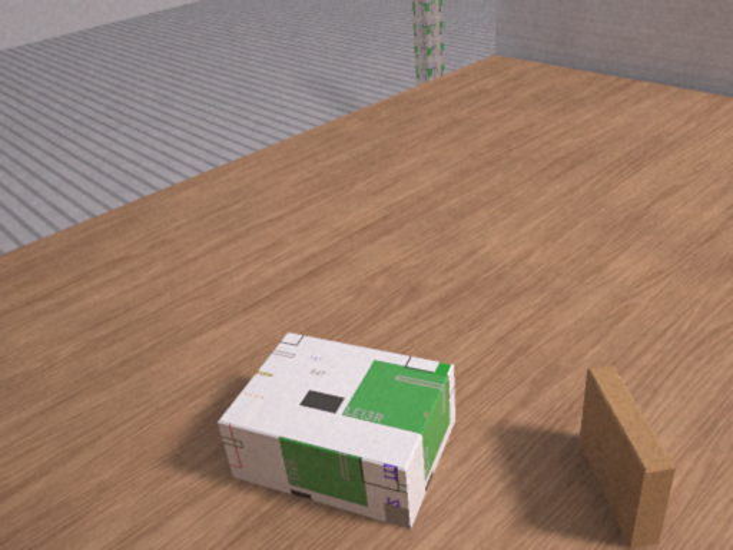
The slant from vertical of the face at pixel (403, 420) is 90 deg.
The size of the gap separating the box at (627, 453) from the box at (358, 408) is 0.060 m.
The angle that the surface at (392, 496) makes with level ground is 90 deg.
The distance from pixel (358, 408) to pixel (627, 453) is 0.112 m.
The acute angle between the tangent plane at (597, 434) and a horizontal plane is 90 deg.
